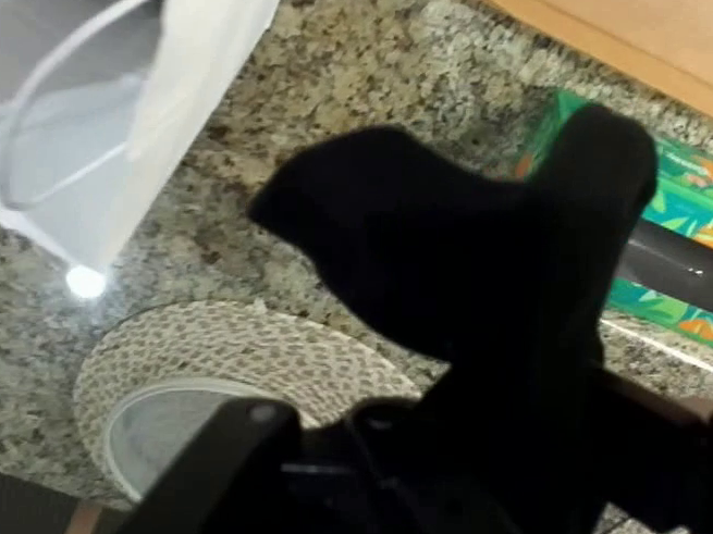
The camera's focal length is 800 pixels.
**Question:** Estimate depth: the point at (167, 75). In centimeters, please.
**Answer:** Measured from the camera, the point at (167, 75) is 35.0cm away.

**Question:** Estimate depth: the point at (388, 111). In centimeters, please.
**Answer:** Measured from the camera, the point at (388, 111) is 69.2cm away.

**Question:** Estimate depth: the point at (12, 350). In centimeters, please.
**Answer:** Measured from the camera, the point at (12, 350) is 77.0cm away.

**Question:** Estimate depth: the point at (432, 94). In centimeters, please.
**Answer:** Measured from the camera, the point at (432, 94) is 67.8cm away.

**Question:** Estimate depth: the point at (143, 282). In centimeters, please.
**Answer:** Measured from the camera, the point at (143, 282) is 69.2cm away.

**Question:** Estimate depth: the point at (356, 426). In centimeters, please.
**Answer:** Measured from the camera, the point at (356, 426) is 12.1cm away.

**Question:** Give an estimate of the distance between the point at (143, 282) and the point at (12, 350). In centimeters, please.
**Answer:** The distance from the point at (143, 282) to the point at (12, 350) is 17.9cm.

